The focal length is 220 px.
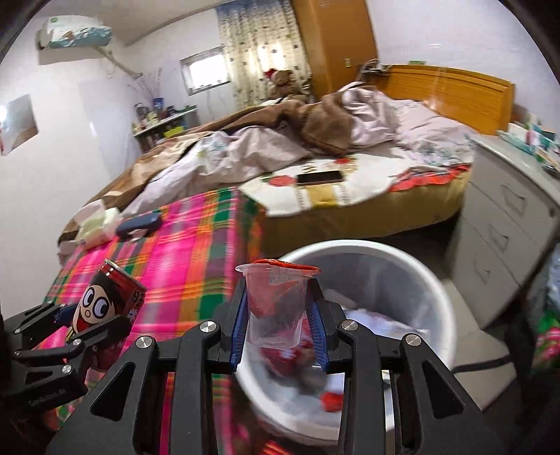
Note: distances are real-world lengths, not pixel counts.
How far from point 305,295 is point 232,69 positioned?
274.9 cm

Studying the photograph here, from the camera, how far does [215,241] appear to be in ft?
1.154

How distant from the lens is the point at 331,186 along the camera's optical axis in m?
0.636

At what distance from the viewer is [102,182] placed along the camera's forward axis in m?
1.500

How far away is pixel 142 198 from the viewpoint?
609mm

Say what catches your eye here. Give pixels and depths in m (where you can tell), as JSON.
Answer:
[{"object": "white bin", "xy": [434, 301], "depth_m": 0.187}, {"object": "clear cup", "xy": [277, 305]}]

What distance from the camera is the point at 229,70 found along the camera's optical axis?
201.5 cm

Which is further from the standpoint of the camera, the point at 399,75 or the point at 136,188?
the point at 399,75

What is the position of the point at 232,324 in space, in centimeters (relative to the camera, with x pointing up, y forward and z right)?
(-3.7, 8.0, -1.6)

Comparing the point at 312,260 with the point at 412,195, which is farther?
the point at 412,195

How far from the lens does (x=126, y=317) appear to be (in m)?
0.122

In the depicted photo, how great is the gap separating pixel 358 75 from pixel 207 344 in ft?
6.987

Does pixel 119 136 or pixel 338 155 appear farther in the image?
pixel 119 136

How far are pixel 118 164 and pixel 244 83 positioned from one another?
1.674 m

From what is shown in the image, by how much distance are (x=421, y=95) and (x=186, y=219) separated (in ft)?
4.815

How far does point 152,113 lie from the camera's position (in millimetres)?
2036

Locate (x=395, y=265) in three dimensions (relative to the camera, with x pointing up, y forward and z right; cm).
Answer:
(-4.2, 24.8, 15.8)

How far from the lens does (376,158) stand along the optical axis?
2.459 ft
